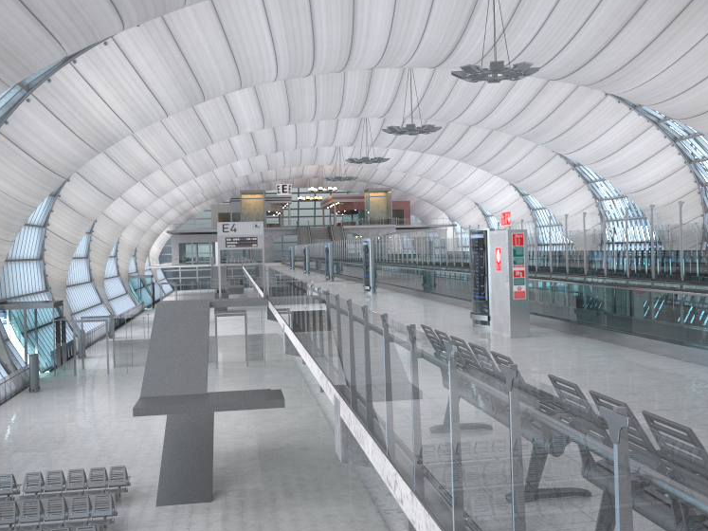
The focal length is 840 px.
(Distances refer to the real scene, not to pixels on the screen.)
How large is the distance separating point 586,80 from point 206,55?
22.2m

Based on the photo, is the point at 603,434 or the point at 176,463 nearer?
the point at 603,434

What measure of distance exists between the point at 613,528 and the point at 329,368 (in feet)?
25.1

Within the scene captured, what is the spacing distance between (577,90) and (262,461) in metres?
42.5

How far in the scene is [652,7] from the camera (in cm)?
4079

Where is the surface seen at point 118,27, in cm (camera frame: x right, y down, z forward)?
(-763, -768, 2734)

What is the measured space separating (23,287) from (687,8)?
41830 mm

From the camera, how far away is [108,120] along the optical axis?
4153 cm

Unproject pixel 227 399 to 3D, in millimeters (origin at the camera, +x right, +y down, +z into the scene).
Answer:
(-3116, 3321, 21044)

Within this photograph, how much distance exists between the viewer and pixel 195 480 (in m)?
23.3

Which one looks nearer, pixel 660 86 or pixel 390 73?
pixel 660 86

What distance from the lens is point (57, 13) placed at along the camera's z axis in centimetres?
2408

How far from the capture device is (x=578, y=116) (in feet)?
203

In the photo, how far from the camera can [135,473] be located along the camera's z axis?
25.6 meters

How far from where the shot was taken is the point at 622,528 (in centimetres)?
244

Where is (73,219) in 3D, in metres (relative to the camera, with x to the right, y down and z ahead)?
(-19.61, -3.23, 59.55)

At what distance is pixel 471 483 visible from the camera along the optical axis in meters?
4.03

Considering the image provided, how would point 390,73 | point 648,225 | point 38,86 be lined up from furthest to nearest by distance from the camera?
point 390,73 > point 38,86 > point 648,225

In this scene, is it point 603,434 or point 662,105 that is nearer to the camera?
point 603,434

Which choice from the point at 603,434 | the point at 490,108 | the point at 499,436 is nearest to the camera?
the point at 603,434

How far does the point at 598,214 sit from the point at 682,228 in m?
3.26

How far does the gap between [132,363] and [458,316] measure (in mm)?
32565

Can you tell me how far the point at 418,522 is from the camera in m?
5.34
